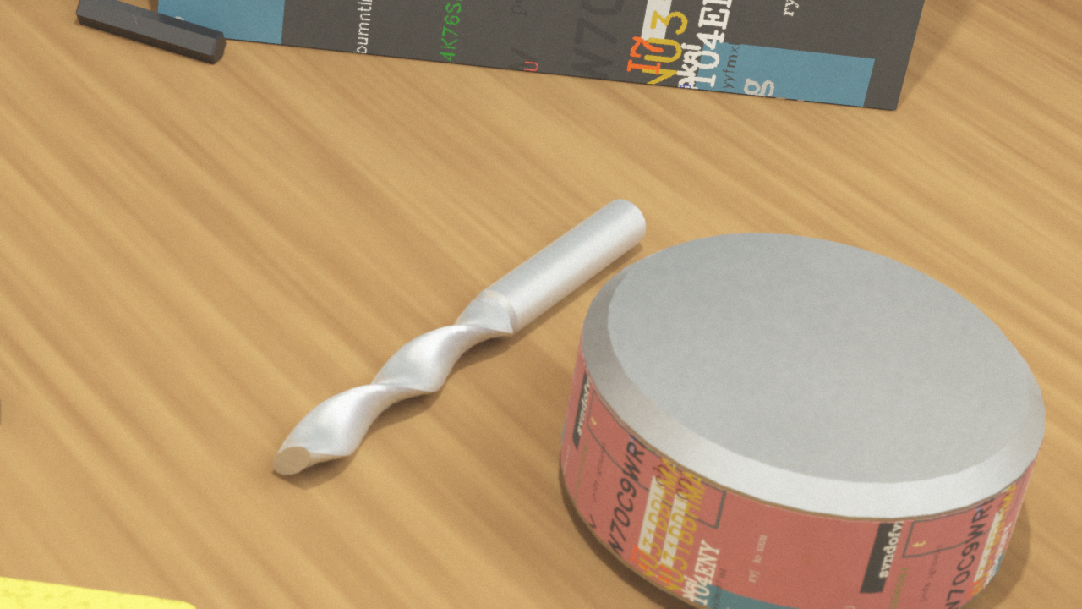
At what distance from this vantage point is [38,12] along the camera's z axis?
53.8 centimetres

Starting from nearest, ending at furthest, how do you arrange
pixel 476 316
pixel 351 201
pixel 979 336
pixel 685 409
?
pixel 685 409 < pixel 979 336 < pixel 476 316 < pixel 351 201

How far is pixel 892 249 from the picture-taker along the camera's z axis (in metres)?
0.50

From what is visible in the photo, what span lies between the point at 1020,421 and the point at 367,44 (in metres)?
0.21

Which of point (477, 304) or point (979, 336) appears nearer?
point (979, 336)

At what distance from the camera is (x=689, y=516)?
37.7 centimetres

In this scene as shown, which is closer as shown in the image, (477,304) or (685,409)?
(685,409)

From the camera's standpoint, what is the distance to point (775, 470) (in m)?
0.37

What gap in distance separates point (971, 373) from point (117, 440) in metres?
0.16

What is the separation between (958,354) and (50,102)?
218mm

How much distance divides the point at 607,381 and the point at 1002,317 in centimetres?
13.3

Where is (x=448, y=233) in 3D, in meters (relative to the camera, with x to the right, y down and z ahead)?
(-0.020, -0.015, 0.482)

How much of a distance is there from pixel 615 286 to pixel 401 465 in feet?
0.17

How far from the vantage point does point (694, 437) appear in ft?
1.23

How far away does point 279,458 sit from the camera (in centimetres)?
40.2

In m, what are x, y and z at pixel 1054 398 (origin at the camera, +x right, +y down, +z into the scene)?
(0.107, 0.020, 0.461)

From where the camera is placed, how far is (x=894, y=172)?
532mm

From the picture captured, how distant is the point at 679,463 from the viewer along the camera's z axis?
373 millimetres

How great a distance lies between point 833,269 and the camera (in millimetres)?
424

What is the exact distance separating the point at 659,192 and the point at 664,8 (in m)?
0.06

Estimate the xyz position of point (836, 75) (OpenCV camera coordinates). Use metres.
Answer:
(0.073, -0.057, 0.551)

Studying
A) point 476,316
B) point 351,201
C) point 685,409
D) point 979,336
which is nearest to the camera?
point 685,409
